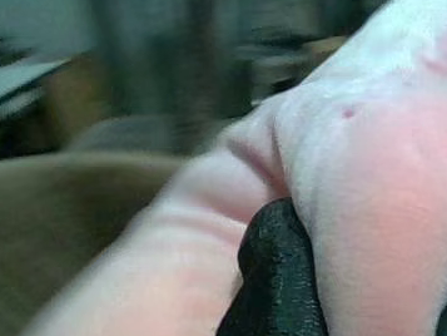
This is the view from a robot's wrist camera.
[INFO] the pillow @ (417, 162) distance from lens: 6.4 cm
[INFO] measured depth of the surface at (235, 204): 12.3 cm
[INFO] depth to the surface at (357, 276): 5.9 cm
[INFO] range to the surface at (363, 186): 6.3 cm
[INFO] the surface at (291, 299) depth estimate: 6.2 cm
